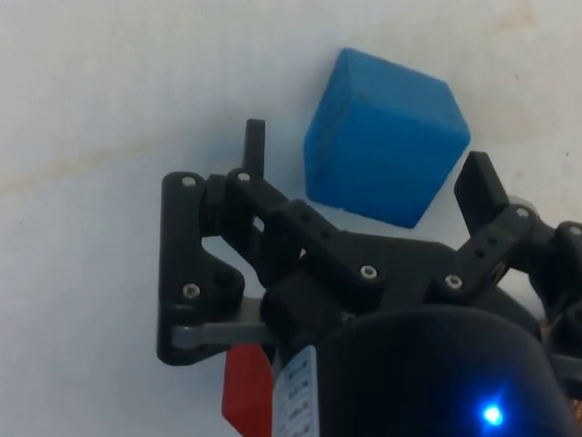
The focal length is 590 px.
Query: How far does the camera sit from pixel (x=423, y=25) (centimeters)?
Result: 24.9 centimeters
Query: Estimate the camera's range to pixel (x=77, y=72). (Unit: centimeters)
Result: 26.0 centimeters
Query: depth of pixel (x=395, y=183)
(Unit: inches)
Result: 9.2 inches
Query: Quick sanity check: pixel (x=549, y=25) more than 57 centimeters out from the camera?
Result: nope
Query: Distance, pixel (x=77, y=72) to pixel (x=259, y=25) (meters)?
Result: 0.082 meters
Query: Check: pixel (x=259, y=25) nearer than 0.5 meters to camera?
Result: yep
